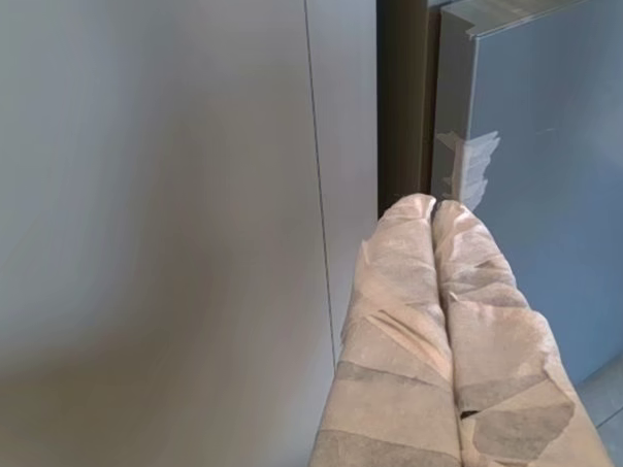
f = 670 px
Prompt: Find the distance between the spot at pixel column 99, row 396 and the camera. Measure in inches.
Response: The spot at pixel column 99, row 396 sits about 26 in away.

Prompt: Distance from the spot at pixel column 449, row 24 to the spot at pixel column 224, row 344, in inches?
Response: Close to 15 in.

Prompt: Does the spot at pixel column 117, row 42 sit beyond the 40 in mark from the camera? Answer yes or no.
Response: no

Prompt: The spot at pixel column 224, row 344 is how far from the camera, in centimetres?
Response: Roughly 71 cm.

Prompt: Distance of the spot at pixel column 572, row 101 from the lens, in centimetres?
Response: It's about 66 cm away.

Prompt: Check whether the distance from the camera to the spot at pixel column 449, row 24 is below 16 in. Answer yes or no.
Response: no

